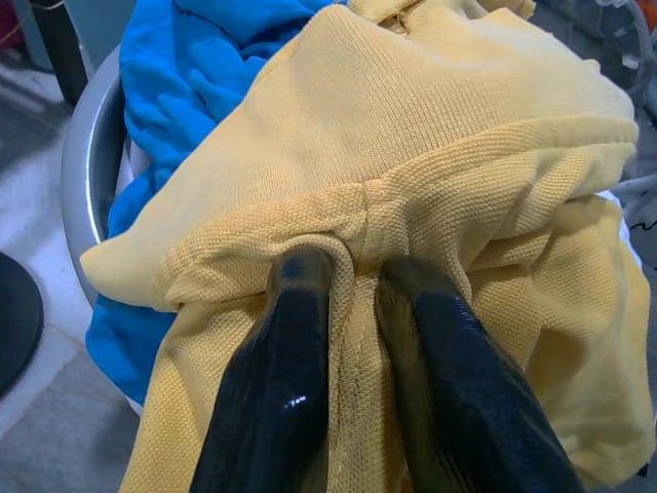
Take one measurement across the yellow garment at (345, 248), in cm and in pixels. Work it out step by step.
True size ≈ 17.3 cm
Edges: (82, 259), (617, 238)
Apparent size = √((617 - 82)² + (259 - 238)²) = 535 px
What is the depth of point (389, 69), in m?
0.109
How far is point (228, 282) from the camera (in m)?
0.100
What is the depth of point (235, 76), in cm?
17.3
